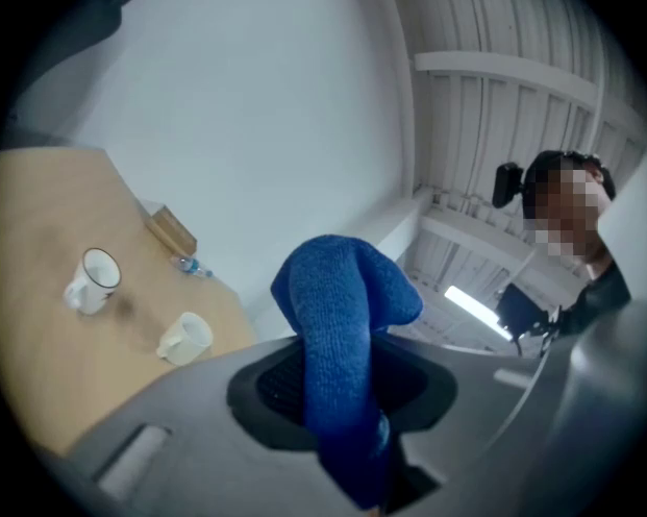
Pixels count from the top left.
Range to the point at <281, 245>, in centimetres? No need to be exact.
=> about 96 centimetres
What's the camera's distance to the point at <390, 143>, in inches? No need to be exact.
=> about 41 inches
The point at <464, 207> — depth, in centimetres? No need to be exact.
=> about 137 centimetres
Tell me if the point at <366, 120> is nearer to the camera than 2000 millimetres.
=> yep
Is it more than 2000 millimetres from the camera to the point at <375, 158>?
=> nope
